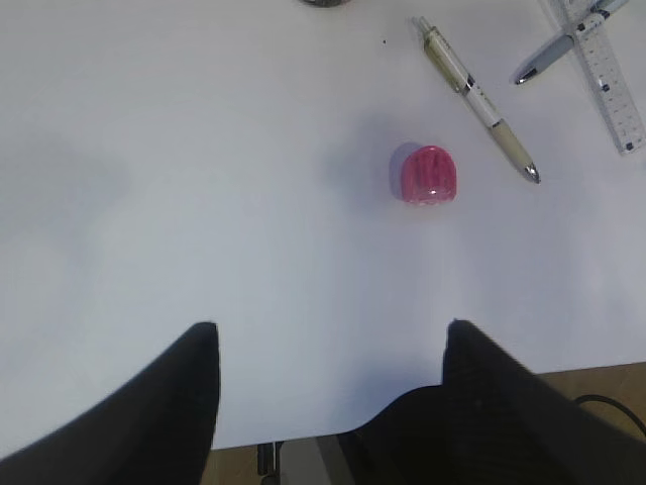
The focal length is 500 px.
how far away is the spot at pixel (206, 275) from the camera in this shot
A) 334mm B) 485mm C) 702mm
A) 334mm
Depth order question: does the spot at pixel (192, 448) come after the spot at pixel (535, 284) going away from the camera?
A) Yes B) No
B) No
I need to know which of the spot at pixel (508, 259) and the spot at pixel (2, 110) is farther from the camera.
A) the spot at pixel (508, 259) B) the spot at pixel (2, 110)
A) the spot at pixel (508, 259)
How far is the spot at pixel (508, 259) located from the spot at pixel (567, 53)?
A) 167mm B) 76mm
A) 167mm
Please report the distance between the lens and the spot at pixel (567, 53).
A) 387mm B) 145mm C) 237mm D) 632mm
A) 387mm
Let me check the distance from the spot at pixel (283, 161) to the spot at pixel (206, 275).
A) 94mm B) 53mm
A) 94mm
Quick one: depth of the spot at pixel (283, 161)?
A) 196mm B) 347mm
B) 347mm
